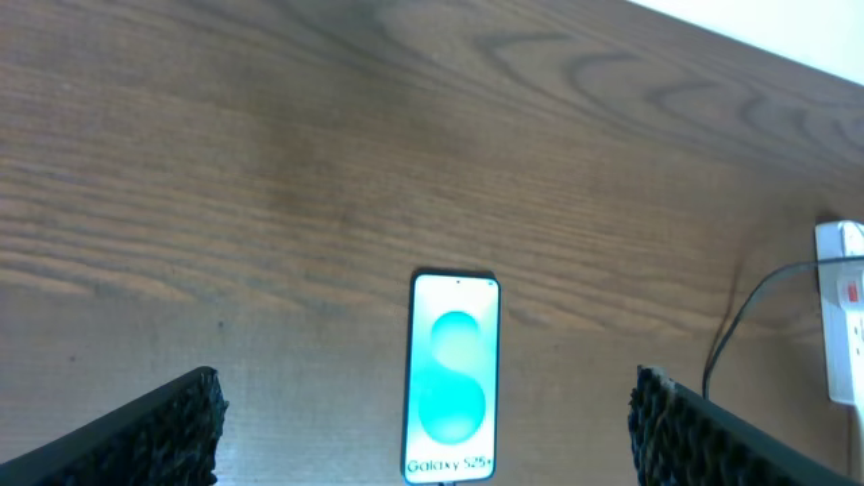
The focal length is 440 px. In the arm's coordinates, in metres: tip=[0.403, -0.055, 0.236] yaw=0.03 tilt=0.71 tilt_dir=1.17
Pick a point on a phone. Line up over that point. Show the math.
Phone: pixel (454, 315)
Where the gripper would land: (320, 343)
Error right in the picture ≈ 0.101 m
Error up in the picture ≈ 0.022 m
Picture right, in the arm's axes = (cos(yaw), sin(yaw)) = (cos(0.03), sin(0.03)) = (1.000, 0.030)
Picture up, in the arm's axes = (-sin(yaw), cos(yaw)) = (-0.030, 1.000)
Move = error right · picture right + error up · picture up = 0.101 · (1.000, 0.030) + 0.022 · (-0.030, 1.000) = (0.100, 0.025) m
Goal = tip + move = (0.403, -0.055) + (0.100, 0.025) = (0.503, -0.030) m
Length of the move = √(0.100² + 0.025²) = 0.103 m
Already lined up (within 0.02 m)? 0.103 ≥ 0.02, so no
